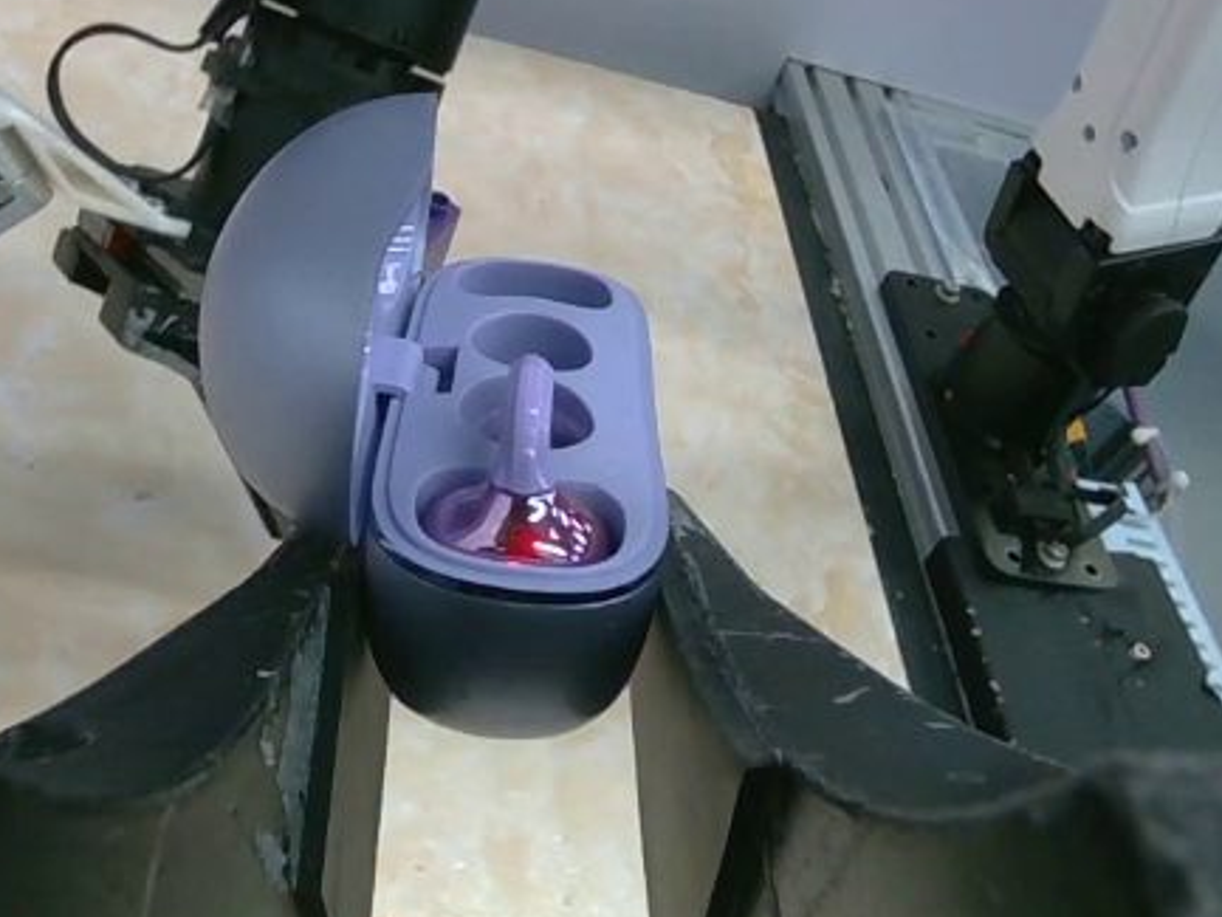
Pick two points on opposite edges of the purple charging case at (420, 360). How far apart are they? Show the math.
Real span ≈ 6.3 cm
Opposite edges: (277, 156), (633, 664)
Span in pixels = sqrt((633 - 277)^2 + (664 - 156)^2) = 620 px
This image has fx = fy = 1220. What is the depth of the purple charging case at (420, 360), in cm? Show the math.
Depth = focal length * real span / span in pixels = 1220 * 6.3 / 620 = 12.4 cm
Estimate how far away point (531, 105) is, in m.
0.696
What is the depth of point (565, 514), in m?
0.109
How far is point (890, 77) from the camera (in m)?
0.839
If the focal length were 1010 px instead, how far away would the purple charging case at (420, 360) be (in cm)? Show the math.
Depth = focal length * real span / span in pixels = 1010 * 6.3 / 620 = 10.3 cm
